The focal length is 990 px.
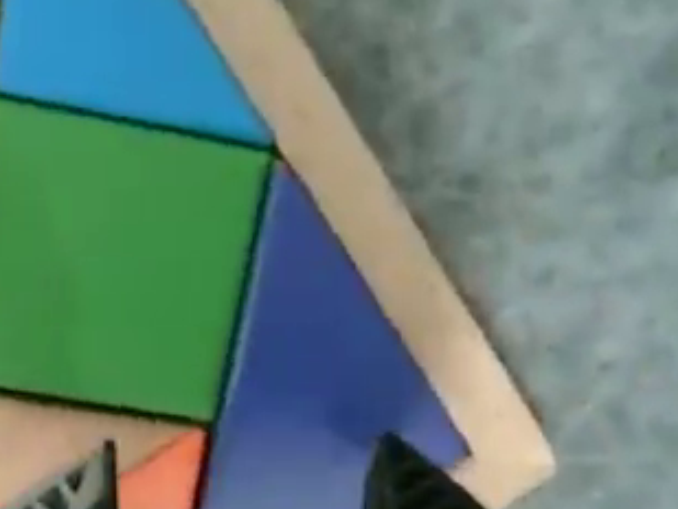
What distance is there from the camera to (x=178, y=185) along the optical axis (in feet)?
0.430

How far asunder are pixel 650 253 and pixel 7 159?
0.090 metres

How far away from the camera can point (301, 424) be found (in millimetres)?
140

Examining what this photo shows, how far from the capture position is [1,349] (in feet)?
0.429

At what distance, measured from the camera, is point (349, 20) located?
5.39 inches

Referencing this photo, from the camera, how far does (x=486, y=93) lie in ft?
0.460

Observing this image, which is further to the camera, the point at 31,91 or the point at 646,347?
the point at 646,347

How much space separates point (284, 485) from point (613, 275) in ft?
0.183

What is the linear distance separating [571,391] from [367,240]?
0.130ft

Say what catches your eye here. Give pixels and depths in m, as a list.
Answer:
- square wooden tray (347, 220): 0.137 m
- green square (106, 253): 0.131 m
- blue triangle (84, 12): 0.126 m

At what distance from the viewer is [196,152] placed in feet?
0.428

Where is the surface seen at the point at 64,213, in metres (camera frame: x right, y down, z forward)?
(-0.036, -0.006, 0.129)

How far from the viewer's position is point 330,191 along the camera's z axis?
0.136 metres

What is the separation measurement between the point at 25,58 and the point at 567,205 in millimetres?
76

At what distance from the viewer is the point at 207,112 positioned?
131 mm

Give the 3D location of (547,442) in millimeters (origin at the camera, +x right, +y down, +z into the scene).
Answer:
(31, 28, 150)
